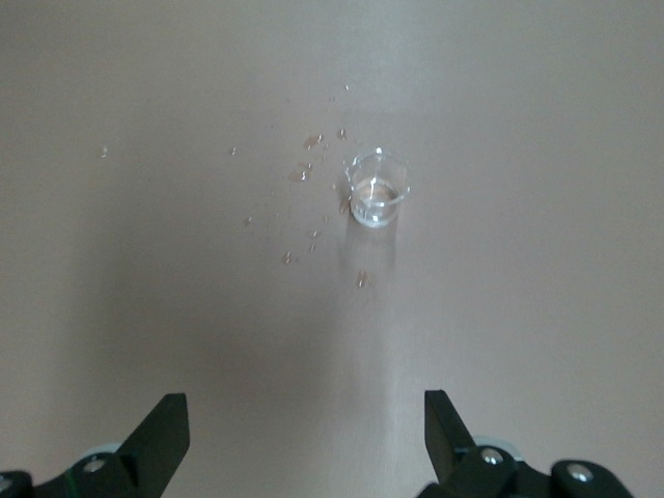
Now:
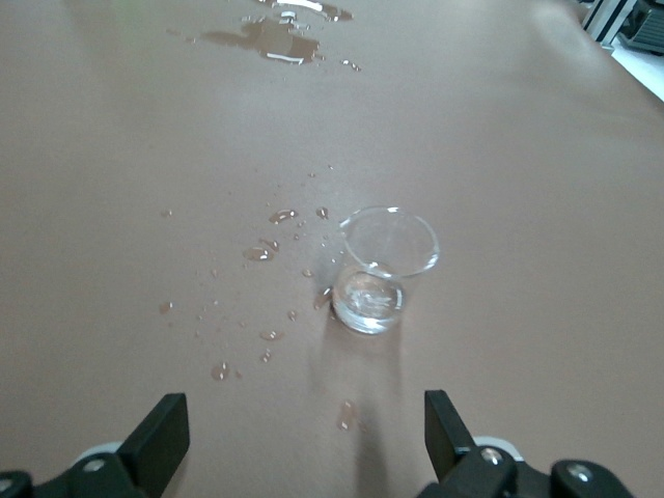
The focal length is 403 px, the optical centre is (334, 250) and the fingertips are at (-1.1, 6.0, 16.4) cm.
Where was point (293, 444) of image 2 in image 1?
[331, 296]
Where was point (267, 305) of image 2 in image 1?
[309, 213]
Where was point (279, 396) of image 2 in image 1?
[322, 271]
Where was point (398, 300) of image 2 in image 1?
[396, 201]
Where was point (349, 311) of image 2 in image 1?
[361, 214]
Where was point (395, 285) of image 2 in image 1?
[394, 191]
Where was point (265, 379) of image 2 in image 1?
[312, 261]
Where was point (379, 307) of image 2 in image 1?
[381, 209]
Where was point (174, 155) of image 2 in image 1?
[226, 95]
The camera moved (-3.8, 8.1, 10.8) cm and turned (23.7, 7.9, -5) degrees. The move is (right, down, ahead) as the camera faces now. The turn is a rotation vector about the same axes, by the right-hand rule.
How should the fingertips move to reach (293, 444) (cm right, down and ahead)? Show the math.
Same point in image 1: (331, 296)
Lens distortion: small
Without the rotation = (331, 296) rotated by (-23.7, -7.9, 5) degrees = (257, 483)
Shift in y = 483 - 444 = 39 px
Pixels from centre = 483 - 250 = 233 px
Depth = (focal length * move down - pixels from centre * move ahead) / shift = (403 * 8.1 - 233 * 10.8) / 39 = (3264.3 - 2516.4) / 39 = 747.9 / 39 = 19.2 cm
Right of the camera = (x - centre x) * depth / focal length = (293 - 334) * 19.2 / 403 = -2.0 cm
Down from the camera = (y - centre y) * depth / focal length = (444 - 250) * 19.2 / 403 = 9.2 cm
From the fingertips = (right, down, depth) - fingertips = (-2.0, 9.2, 19.2) - (-1.1, 6.0, 16.4) = (-0.9, 3.2, 2.8) cm
Between the fingers? no
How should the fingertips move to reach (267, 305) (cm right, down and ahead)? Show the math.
Same point in image 1: (309, 213)
Lens distortion: small
Without the rotation = (309, 213) rotated by (-23.7, -7.9, 5) degrees = (245, 381)
Shift in y = 381 - 305 = 76 px
Pixels from centre = 381 - 250 = 131 px
Depth = (focal length * move down - pixels from centre * move ahead) / shift = (403 * 8.1 - 131 * 10.8) / 76 = (3264.3 - 1414.8) / 76 = 1849.5 / 76 = 24.3 cm
Right of the camera = (x - centre x) * depth / focal length = (267 - 334) * 24.3 / 403 = -4.0 cm
Down from the camera = (y - centre y) * depth / focal length = (305 - 250) * 24.3 / 403 = 3.3 cm
From the fingertips = (right, down, depth) - fingertips = (-4.0, 3.3, 24.3) - (-1.1, 6.0, 16.4) = (-2.9, -2.7, 7.9) cm
Between the fingers? no
